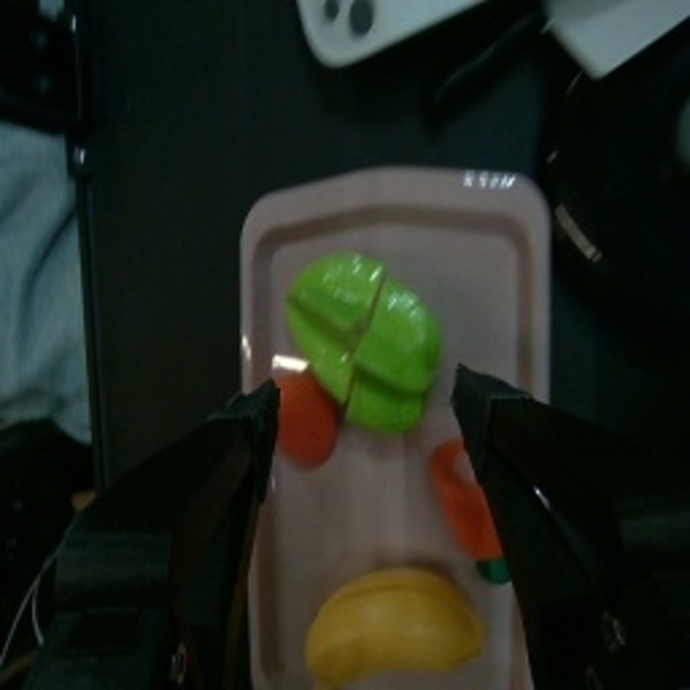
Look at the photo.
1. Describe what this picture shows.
Two dark gripper fingers reach over a pale pinkish tray holding green, orange-red and yellow objects that look like toy food, on a dark surface.
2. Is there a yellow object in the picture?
Yes, there is a yellow object in the picture.
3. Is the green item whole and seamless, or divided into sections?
divided into sections
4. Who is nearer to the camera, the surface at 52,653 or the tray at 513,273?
the surface at 52,653
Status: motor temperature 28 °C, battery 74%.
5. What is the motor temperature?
28 °C
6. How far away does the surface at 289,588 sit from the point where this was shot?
230mm
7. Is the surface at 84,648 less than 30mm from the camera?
no
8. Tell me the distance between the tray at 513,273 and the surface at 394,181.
64mm
